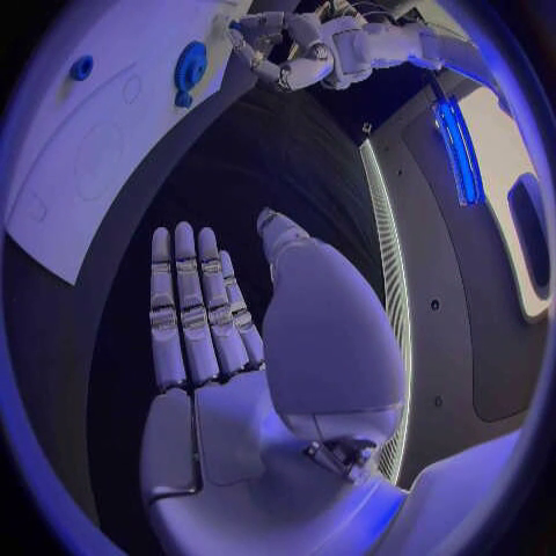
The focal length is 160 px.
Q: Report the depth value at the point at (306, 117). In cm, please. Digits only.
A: 139.8
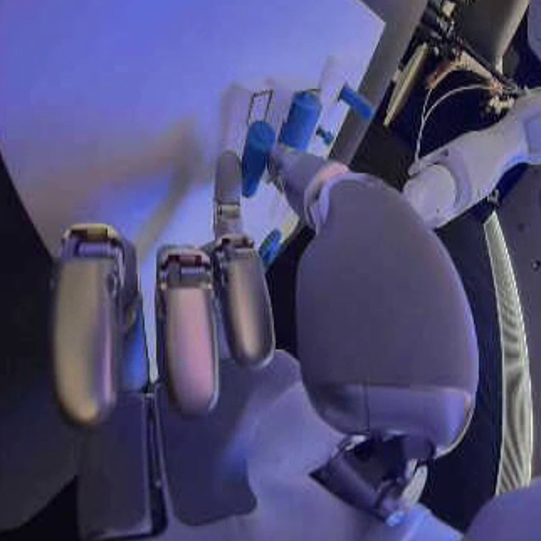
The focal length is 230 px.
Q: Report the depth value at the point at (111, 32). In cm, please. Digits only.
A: 4.5
